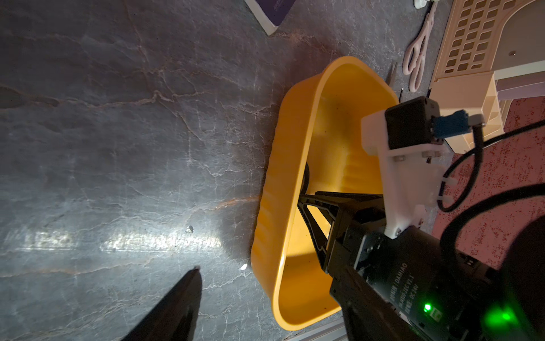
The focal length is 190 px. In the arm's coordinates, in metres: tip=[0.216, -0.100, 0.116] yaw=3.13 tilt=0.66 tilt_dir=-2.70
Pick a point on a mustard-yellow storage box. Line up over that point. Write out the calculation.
Mustard-yellow storage box: at (295, 148)
Spot straight below the gripper: (206, 207)
Gap right in the picture: about 0.062 m
Gap up in the picture: about 0.053 m
Picture right, in the arm's axes = (cos(yaw), sin(yaw)) = (cos(3.13), sin(3.13)) = (-1.000, 0.012)
Picture up, in the arm's axes = (-sin(yaw), cos(yaw)) = (-0.012, -1.000)
Move = gap right * picture right + gap up * picture up = 0.062 * (-1.000, 0.012) + 0.053 * (-0.012, -1.000) = (-0.063, -0.052) m
Goal = tip + move = (0.216, -0.100) + (-0.063, -0.052) = (0.153, -0.152) m
Length of the move = sqrt((-0.063)^2 + (-0.052)^2) = 0.082 m
Lined up before moving (within 0.02 m)? 0.082 >= 0.02, so no
